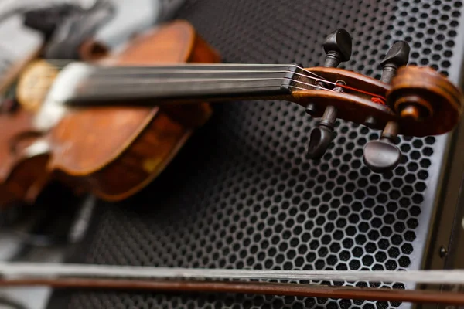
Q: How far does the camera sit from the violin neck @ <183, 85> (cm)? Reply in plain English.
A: It's about 50.9 cm away.
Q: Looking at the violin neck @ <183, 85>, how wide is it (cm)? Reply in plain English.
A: Roughly 2.6 cm.
